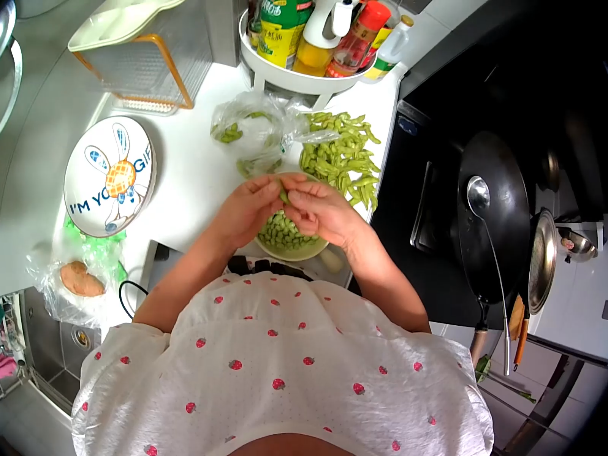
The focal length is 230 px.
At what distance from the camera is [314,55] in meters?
0.280

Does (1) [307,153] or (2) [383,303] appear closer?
(2) [383,303]

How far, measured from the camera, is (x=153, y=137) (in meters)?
0.375

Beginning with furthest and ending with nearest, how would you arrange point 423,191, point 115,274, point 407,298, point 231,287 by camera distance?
1. point 423,191
2. point 115,274
3. point 407,298
4. point 231,287

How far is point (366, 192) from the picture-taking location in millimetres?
463

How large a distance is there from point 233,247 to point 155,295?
128 millimetres

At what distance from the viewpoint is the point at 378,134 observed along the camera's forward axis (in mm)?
481

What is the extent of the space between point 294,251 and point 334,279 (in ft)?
0.320

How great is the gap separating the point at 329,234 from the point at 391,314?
5.74 inches

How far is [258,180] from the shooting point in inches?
11.57

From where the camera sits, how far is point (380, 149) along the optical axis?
1.601 feet

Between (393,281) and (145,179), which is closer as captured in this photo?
(393,281)

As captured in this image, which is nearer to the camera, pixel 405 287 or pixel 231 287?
pixel 231 287

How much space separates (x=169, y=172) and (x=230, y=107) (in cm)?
17.2

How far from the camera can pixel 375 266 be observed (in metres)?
0.311

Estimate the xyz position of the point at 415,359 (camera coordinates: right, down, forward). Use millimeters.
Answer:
(110, 126, 180)

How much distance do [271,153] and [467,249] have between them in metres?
0.484

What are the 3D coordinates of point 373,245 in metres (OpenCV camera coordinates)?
(0.095, 0.024, 0.308)

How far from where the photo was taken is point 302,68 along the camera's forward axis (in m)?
0.308

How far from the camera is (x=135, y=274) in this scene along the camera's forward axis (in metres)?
0.373

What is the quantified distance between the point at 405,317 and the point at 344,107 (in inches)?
16.78

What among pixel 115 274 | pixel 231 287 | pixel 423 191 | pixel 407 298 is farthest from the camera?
pixel 423 191

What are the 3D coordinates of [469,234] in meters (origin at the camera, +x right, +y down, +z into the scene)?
(0.397, 0.016, 0.456)
